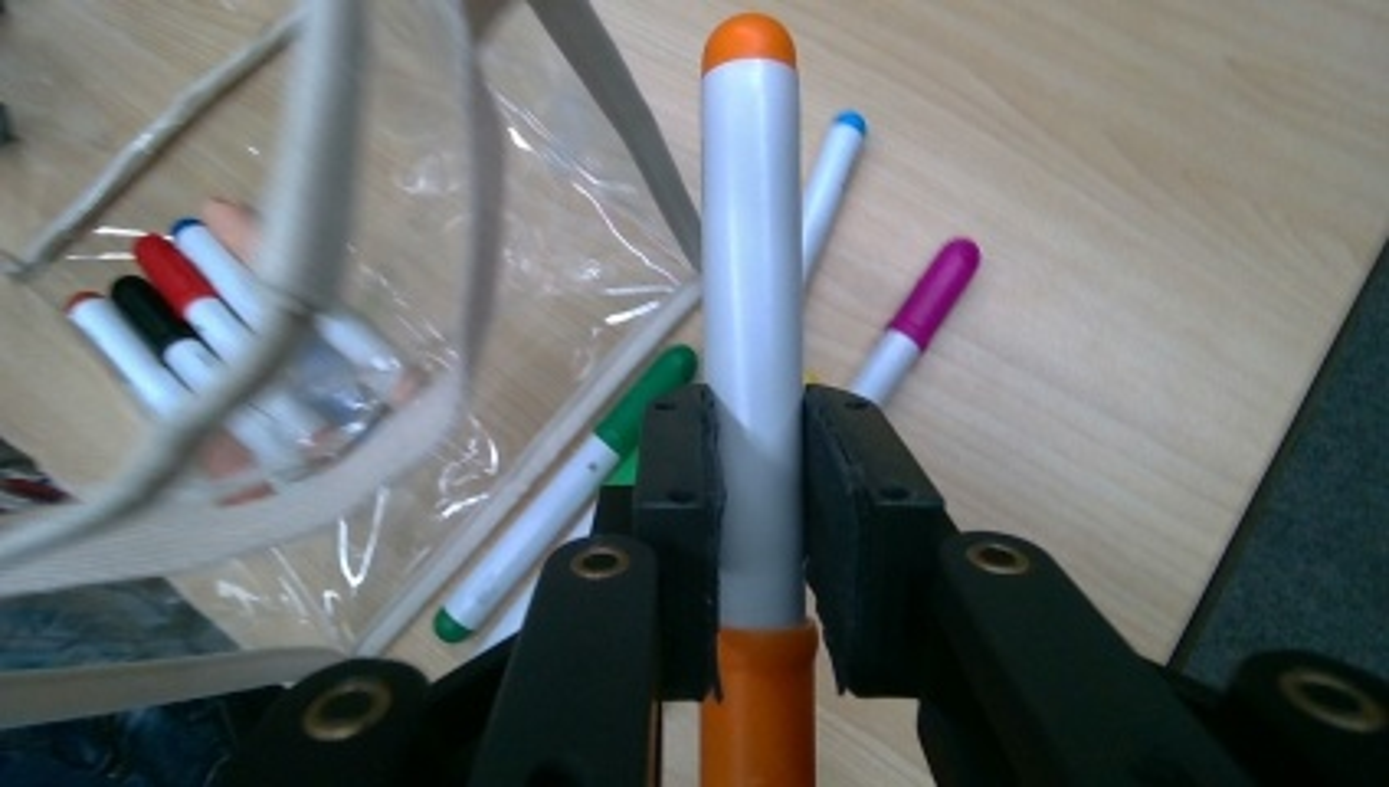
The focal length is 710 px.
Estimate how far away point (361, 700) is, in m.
0.060
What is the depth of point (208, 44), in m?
0.339
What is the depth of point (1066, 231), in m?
0.276
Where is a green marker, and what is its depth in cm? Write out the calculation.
Pixel: (522, 545)
Edge pixels: (441, 638), (690, 351)
Apparent size = sqrt((690 - 441)^2 + (638 - 351)^2) = 380 px
True size ≈ 13.3 cm
Distance = focal length * true size / apparent size = 710 * 13.3 / 380 = 24.9 cm
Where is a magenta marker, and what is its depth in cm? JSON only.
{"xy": [905, 342], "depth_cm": 25.8}
